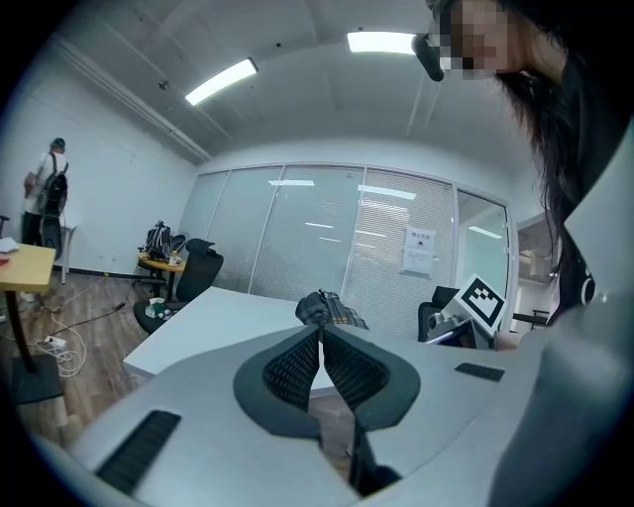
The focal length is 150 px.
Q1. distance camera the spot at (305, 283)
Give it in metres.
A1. 1.574 m, roughly.

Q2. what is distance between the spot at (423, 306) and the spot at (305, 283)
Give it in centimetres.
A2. About 113.2 cm.

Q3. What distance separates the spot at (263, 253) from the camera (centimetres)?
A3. About 174.7 cm.

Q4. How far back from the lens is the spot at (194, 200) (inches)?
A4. 90.6 in, roughly.

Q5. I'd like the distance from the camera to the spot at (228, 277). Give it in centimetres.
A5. 181.4 cm.

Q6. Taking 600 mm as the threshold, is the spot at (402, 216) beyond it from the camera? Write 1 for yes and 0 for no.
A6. 1

